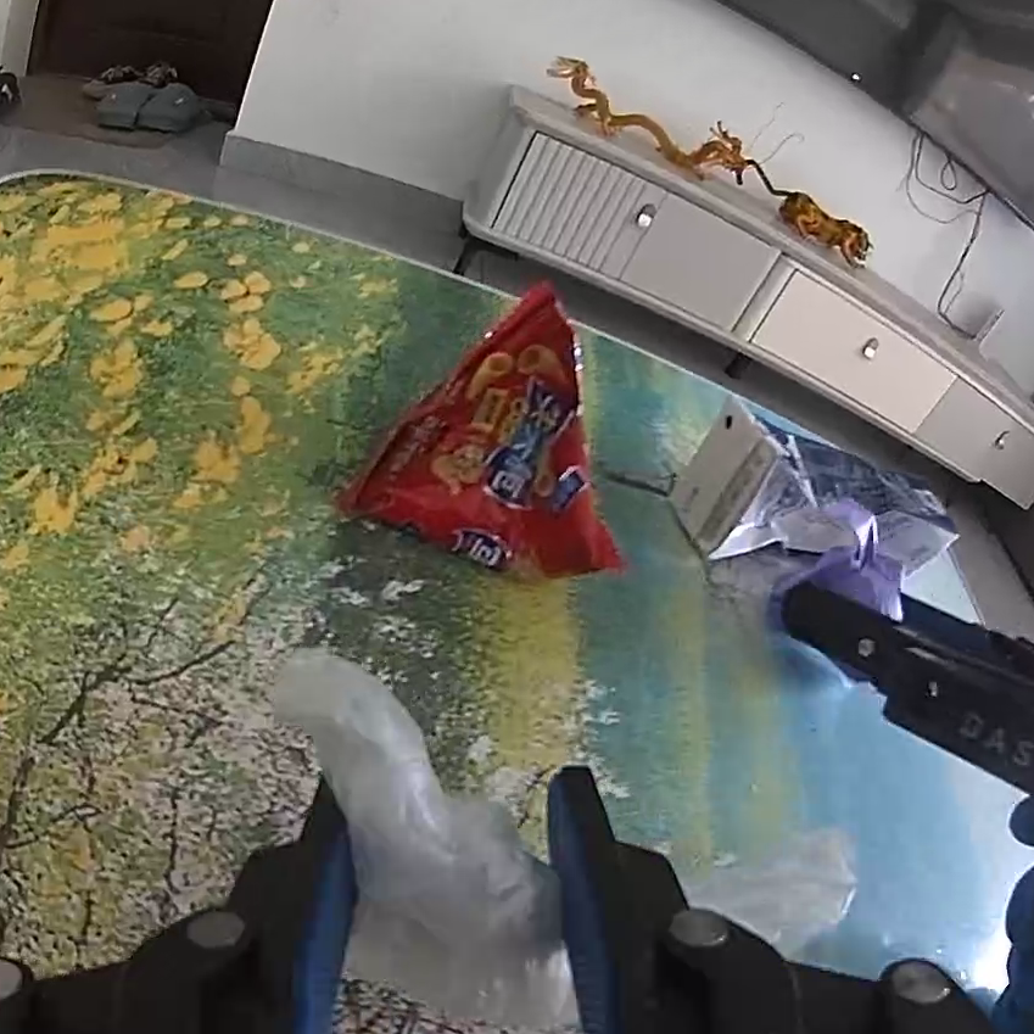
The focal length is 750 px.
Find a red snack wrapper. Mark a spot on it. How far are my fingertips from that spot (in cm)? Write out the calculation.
Where the fingertips would meet: pixel (456, 786), depth ≈ 13.1 cm
Red snack wrapper: pixel (485, 471), depth ≈ 21.9 cm
Ahead = object depth - fingertip depth = 21.9 - 13.1 = 8.8 cm
Right of the fingertips ≈ 0.8 cm
Down from the fingertips ≈ -7.0 cm
Total distance = √(ahead² + right² + down²) = √(8.8² + 0.8² + (-7.0)²) = 11.3 cm
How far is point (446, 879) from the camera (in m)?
0.101
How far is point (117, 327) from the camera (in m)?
0.244
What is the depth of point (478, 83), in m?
1.380
